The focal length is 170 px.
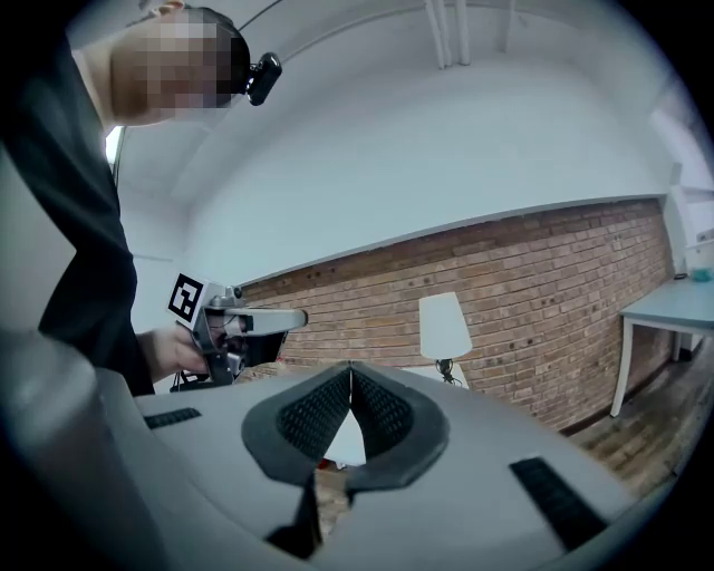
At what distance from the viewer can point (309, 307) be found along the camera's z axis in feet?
3.633

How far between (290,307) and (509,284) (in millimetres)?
1351

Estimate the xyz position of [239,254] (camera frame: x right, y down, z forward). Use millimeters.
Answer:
(-993, -234, 1250)

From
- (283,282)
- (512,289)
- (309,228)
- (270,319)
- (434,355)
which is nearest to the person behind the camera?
(270,319)

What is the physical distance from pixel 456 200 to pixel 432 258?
1.020 ft

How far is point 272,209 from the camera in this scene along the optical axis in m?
1.118

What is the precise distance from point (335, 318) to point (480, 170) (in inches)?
45.13

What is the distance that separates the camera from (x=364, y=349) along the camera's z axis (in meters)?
0.941

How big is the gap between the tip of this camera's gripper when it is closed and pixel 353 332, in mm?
904

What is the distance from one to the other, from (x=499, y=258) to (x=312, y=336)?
1.187 metres

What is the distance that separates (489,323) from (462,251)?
39.2cm

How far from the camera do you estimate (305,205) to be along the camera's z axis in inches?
39.45

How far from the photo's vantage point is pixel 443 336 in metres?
0.424

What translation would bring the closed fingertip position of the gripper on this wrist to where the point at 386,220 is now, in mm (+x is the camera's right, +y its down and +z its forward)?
(155, -362, 693)

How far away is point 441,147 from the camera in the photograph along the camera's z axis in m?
0.704

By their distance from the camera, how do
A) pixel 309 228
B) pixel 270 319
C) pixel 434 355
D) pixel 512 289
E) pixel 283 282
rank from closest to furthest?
1. pixel 270 319
2. pixel 434 355
3. pixel 512 289
4. pixel 309 228
5. pixel 283 282

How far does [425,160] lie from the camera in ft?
2.415

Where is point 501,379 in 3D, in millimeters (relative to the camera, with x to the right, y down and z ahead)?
(753, 507, 642)

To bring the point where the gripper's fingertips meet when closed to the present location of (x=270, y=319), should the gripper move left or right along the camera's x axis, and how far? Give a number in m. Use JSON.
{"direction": "left", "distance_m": 0.095}

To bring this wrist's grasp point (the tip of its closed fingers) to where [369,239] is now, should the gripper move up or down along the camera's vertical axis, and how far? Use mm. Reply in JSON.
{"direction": "up", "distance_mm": 270}

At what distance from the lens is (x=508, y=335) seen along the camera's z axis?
2.151 feet

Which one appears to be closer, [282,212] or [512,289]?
[512,289]

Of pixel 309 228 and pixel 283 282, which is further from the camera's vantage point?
pixel 283 282

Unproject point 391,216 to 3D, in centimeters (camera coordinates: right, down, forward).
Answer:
(17.0, -32.4, 79.1)

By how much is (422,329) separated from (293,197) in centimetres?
111.1

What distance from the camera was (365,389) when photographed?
87mm

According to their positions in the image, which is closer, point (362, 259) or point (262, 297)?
point (362, 259)
